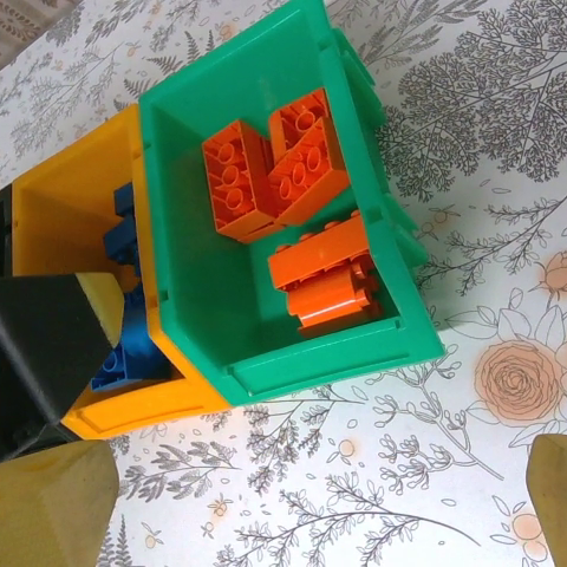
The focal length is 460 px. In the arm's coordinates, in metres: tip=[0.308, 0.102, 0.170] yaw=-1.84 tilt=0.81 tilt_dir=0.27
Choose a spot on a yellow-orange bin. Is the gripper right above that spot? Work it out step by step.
Yellow-orange bin: pixel (62, 197)
Where the gripper would land: (471, 418)
Gap right in the image ~ -0.250 m
Gap up in the image ~ 0.151 m
Image right, in the arm's axes = (cos(yaw), sin(yaw)) = (cos(-1.84), sin(-1.84)) = (-0.266, -0.964)
Image up, in the arm's axes = (-sin(yaw), cos(yaw)) = (0.964, -0.266)
Move = gap right * image right + gap up * image up = -0.250 * (-0.266, -0.964) + 0.151 * (0.964, -0.266) = (0.212, 0.201) m
Target = tip + move = (0.308, 0.102) + (0.212, 0.201) = (0.520, 0.303) m
Length of the move = sqrt(0.212**2 + 0.201**2) = 0.292 m
Lined up (within 0.02 m)? 0.292 >= 0.02, so no
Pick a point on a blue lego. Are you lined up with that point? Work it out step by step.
Blue lego: pixel (136, 360)
Where the gripper would land: (471, 418)
Gap right in the image ~ -0.190 m
Gap up in the image ~ 0.036 m
Image right, in the arm's axes = (cos(yaw), sin(yaw)) = (cos(-1.84), sin(-1.84)) = (-0.266, -0.964)
Image up, in the arm's axes = (-sin(yaw), cos(yaw)) = (0.964, -0.266)
Move = gap right * image right + gap up * image up = -0.190 * (-0.266, -0.964) + 0.036 * (0.964, -0.266) = (0.085, 0.174) m
Target = tip + move = (0.308, 0.102) + (0.085, 0.174) = (0.393, 0.276) m
Length of the move = sqrt(0.085**2 + 0.174**2) = 0.194 m
Lined up (within 0.02 m)? 0.194 >= 0.02, so no
